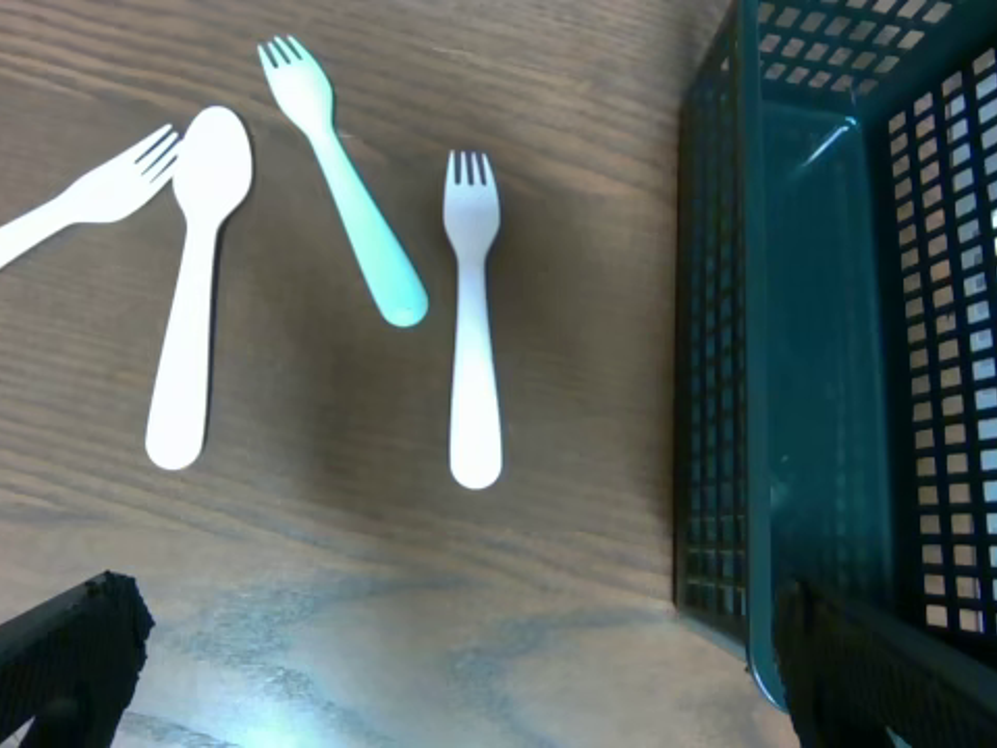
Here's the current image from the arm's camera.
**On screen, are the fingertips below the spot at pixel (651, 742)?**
no

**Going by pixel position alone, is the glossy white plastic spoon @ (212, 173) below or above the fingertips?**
above

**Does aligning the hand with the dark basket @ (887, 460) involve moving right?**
yes

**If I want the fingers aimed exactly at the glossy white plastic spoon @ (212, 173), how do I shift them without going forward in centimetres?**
10.8 left, 2.0 up

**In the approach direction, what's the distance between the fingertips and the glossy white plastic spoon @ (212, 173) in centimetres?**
24.1

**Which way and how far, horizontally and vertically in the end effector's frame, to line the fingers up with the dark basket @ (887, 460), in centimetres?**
20.3 right, 10.0 down

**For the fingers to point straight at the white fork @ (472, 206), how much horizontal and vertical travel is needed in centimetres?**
1.0 right, 0.4 up

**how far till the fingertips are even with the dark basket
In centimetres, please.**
19.1

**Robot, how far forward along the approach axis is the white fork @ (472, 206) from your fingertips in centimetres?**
24.6

